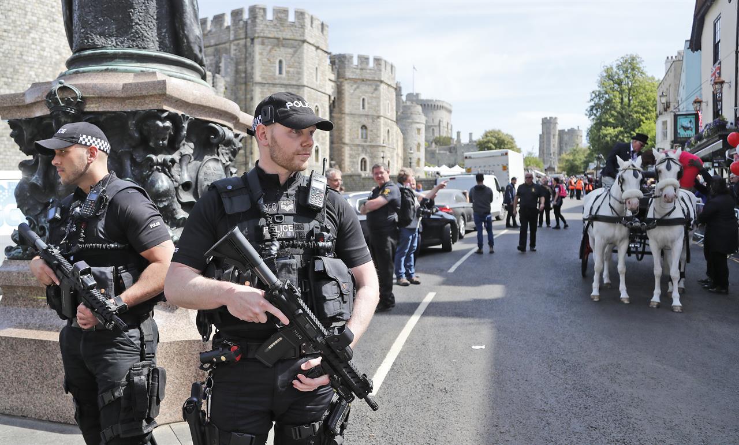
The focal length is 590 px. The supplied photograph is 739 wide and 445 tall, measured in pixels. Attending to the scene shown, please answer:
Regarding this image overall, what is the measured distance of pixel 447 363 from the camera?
581cm

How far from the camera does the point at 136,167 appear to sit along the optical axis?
438 centimetres

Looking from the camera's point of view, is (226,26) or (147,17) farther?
(226,26)

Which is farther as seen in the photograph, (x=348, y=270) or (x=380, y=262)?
(x=380, y=262)

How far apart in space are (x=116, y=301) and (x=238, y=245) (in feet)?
3.62

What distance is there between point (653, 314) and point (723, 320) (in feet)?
2.66

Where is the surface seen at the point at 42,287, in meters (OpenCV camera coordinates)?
(-2.40, 0.47, 4.32)

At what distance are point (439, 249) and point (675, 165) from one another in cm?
743

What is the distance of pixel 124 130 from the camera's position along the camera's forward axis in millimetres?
4371

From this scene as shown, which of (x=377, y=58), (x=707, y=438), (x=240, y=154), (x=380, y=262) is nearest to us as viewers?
(x=707, y=438)

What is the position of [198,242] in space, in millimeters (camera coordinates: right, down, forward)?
(-682, 81, 2346)

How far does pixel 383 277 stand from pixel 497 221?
1618 centimetres

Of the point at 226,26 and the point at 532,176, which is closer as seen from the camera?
the point at 532,176

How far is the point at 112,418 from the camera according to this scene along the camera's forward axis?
111 inches

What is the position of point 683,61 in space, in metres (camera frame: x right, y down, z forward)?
(21.23, -10.90, 39.84)

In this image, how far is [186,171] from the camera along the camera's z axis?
15.0 feet

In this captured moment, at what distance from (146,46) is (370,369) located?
3.54 meters

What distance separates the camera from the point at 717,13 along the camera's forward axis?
2522cm

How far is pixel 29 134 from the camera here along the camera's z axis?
14.9ft

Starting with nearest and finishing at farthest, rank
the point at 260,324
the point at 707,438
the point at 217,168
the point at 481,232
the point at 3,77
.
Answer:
the point at 260,324 → the point at 707,438 → the point at 217,168 → the point at 481,232 → the point at 3,77

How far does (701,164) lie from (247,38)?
5222 cm

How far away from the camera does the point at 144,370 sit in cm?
295

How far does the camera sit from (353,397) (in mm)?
2309
